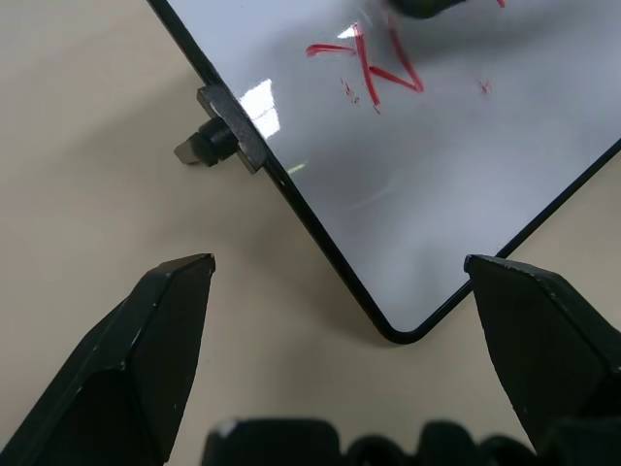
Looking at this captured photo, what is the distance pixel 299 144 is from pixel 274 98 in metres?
0.019

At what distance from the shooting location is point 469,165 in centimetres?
16.3

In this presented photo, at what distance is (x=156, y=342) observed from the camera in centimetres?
6.7

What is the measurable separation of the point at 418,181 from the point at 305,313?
71 millimetres

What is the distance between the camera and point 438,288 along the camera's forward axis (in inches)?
6.13

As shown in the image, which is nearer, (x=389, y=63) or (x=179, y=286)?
(x=179, y=286)

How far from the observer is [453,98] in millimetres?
161

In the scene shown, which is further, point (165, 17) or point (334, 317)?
point (334, 317)

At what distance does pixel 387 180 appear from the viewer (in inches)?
5.97

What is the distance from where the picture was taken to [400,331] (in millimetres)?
149

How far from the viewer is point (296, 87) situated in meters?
0.142

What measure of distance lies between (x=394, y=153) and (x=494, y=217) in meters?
0.054

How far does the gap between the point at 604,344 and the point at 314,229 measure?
0.095 m

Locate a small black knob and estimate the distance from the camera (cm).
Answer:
(199, 148), 13.0 cm

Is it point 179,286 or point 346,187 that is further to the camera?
point 346,187

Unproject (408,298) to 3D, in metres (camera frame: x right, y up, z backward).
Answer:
(0.039, -0.025, -0.151)

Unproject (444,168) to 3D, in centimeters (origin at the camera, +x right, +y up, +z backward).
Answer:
(5.6, 2.8, -15.9)

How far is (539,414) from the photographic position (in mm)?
74
